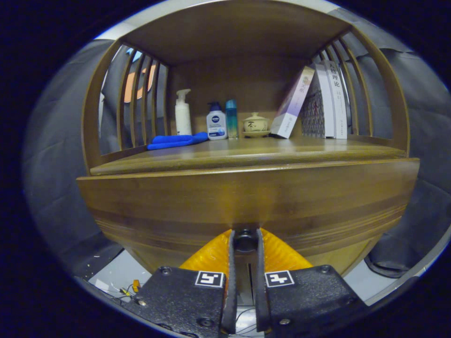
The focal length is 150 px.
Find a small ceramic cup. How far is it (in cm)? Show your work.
Position in the image: (255, 123)
Endpoints: (243, 122), (268, 122)
Apparent span = 268 - 243 = 25 px
True span ≈ 7.1 cm
Depth = focal length · true span / apparent span = 150 · 7.1 / 25 = 42.6 cm
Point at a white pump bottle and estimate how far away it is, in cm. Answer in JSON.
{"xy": [182, 107], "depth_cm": 38.1}
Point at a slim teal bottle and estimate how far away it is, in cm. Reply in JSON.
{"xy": [230, 104], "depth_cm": 41.6}
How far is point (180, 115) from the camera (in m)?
0.387
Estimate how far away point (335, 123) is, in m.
0.310
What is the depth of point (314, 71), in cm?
27.4
